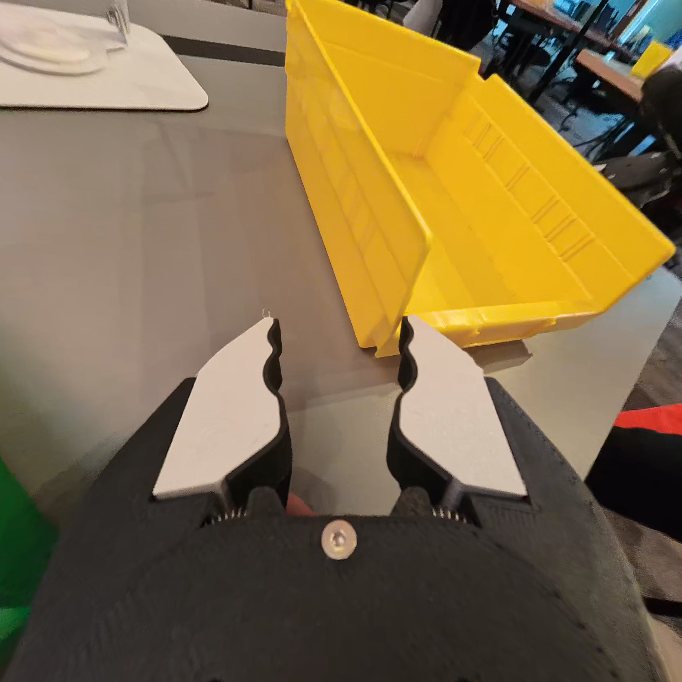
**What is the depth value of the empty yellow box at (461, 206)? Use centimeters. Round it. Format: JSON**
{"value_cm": 33}

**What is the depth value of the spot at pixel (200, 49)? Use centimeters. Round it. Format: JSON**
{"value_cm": 35}

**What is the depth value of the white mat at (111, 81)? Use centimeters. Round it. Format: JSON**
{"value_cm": 26}

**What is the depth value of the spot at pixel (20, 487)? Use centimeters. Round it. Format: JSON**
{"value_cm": 12}

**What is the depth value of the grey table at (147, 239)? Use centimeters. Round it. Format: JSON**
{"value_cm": 19}

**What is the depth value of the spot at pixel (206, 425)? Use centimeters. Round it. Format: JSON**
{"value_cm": 7}

